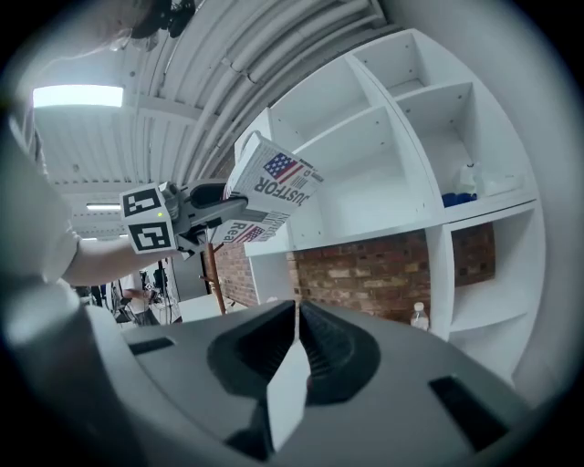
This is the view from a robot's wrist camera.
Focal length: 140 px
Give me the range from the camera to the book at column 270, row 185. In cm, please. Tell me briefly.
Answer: About 23.4 cm.
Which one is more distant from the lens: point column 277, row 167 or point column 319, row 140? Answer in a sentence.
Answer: Point column 319, row 140 is further.
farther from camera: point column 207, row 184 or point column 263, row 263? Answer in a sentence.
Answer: The farther one is point column 263, row 263.
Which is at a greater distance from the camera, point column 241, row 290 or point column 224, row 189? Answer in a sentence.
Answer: Point column 241, row 290 is deeper.
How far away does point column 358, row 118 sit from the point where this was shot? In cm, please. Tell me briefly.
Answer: Around 29.4 cm.
